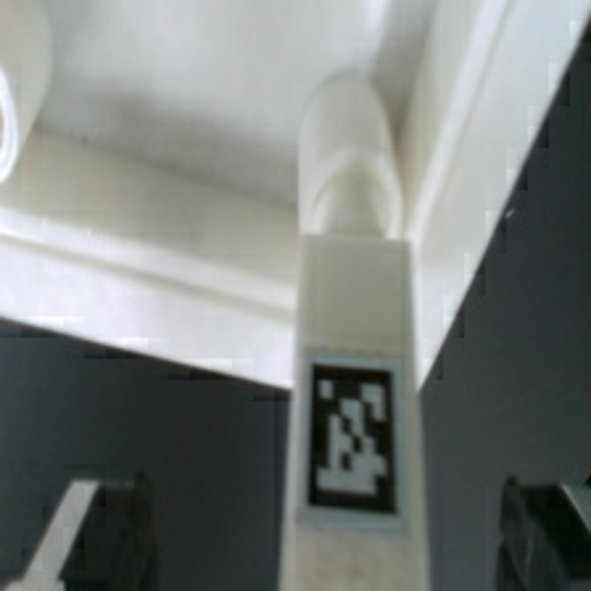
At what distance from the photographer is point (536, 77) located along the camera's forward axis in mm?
116

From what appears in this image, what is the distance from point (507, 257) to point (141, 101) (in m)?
0.152

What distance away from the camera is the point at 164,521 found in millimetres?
251

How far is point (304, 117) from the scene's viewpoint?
147mm

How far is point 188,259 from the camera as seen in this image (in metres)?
0.139

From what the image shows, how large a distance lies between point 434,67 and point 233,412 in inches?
5.35

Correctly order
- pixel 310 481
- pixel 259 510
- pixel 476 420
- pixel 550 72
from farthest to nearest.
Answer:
pixel 259 510, pixel 476 420, pixel 550 72, pixel 310 481

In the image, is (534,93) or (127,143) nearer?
(534,93)

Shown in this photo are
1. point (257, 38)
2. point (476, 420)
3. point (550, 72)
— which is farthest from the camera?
point (476, 420)

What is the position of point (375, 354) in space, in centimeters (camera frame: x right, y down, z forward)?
(1.9, 0.9, 10.5)

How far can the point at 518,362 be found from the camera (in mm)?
209

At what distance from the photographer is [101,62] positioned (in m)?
0.138

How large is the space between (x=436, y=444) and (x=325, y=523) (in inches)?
6.26

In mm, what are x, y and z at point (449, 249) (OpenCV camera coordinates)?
(50, -8, 140)

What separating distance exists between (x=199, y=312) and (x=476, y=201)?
95 mm

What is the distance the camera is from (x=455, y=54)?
118mm

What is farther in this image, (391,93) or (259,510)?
(259,510)

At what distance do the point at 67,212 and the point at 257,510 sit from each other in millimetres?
155

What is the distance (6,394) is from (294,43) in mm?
171

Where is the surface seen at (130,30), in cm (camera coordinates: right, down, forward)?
(-5.4, -4.7, 13.4)

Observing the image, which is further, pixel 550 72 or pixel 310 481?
pixel 550 72

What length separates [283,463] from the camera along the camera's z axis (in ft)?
0.768

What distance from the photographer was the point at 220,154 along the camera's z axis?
0.501ft
